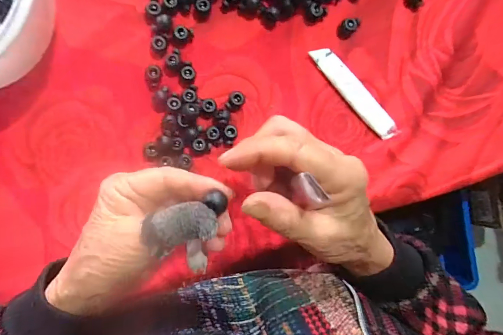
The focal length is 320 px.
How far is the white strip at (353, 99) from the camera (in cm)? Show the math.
Edge pixels: (316, 49), (391, 137)
True span ≈ 11.2 cm
Span in the image = √((391 - 316)² + (137 - 49)²) = 116 px
Depth = focal length × true span / span in the image = 320 × 11.2 / 116 = 30.9 cm
